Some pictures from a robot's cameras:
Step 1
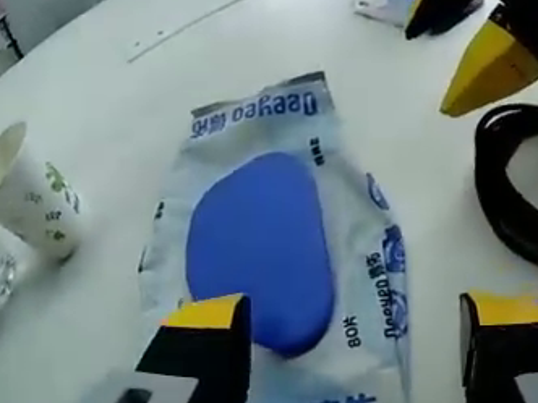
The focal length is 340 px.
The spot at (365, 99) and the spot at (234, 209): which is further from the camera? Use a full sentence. Seen from the camera, of the spot at (365, 99) and the spot at (234, 209) the further one is the spot at (365, 99).
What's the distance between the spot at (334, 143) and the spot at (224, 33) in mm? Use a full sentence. The spot at (334, 143) and the spot at (224, 33) sit about 239 mm from each other.
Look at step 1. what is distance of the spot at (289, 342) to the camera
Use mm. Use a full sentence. The spot at (289, 342) is at a depth of 137 mm.
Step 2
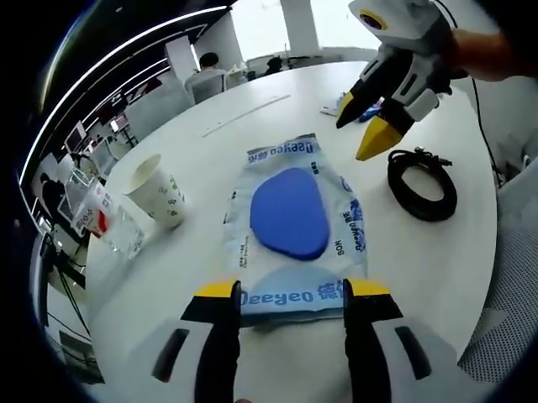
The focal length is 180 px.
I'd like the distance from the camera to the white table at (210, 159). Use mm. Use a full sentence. The camera sees the white table at (210, 159) at a depth of 294 mm.
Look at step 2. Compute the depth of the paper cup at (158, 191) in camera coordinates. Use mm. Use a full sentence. From the lens, the paper cup at (158, 191) is about 162 mm away.
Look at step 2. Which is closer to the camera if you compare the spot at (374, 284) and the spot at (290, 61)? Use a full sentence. Comparing the spot at (374, 284) with the spot at (290, 61), the nearer to the camera is the spot at (374, 284).
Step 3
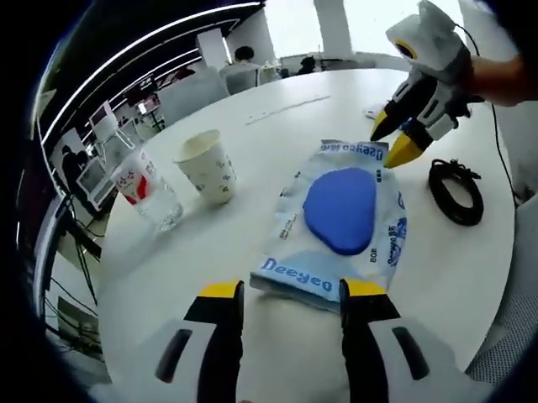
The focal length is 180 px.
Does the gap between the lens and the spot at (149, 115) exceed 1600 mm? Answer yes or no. yes
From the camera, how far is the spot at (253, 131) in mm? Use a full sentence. From the lens, the spot at (253, 131) is about 363 mm away.
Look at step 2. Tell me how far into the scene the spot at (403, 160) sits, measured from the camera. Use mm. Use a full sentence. Seen from the camera, the spot at (403, 160) lies at a depth of 192 mm.
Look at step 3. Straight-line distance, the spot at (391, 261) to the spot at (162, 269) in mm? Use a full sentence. The spot at (391, 261) and the spot at (162, 269) are 249 mm apart.
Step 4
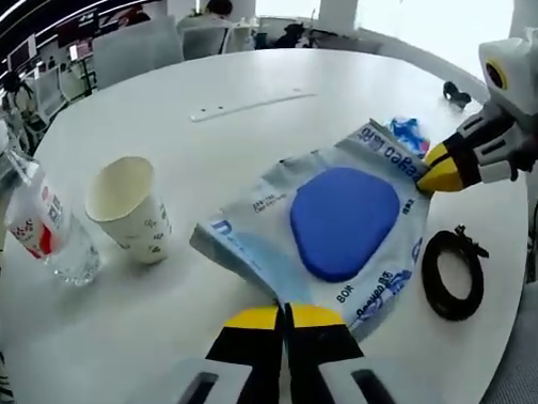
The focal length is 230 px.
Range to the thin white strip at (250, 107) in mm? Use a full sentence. From where the picture was taken, the thin white strip at (250, 107) is about 416 mm away.
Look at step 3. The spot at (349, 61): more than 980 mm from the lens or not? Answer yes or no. yes
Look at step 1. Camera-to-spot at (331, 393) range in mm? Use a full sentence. From the lens, the spot at (331, 393) is about 122 mm away.
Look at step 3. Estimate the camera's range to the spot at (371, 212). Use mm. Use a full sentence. The camera depth at the spot at (371, 212) is 162 mm.
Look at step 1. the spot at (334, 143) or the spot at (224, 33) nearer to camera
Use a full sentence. Between the spot at (334, 143) and the spot at (224, 33), the one more in the foreground is the spot at (334, 143).
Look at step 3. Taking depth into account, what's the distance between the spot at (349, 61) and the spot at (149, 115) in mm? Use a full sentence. The spot at (149, 115) lies at a distance from the spot at (349, 61) of about 3373 mm.
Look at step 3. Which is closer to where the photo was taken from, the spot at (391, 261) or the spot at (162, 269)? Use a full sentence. Between the spot at (162, 269) and the spot at (391, 261), the nearer to the camera turns out to be the spot at (391, 261).
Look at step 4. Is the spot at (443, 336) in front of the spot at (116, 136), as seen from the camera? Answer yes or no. yes
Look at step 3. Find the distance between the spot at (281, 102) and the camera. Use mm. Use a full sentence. The photo places the spot at (281, 102) at a depth of 495 mm.
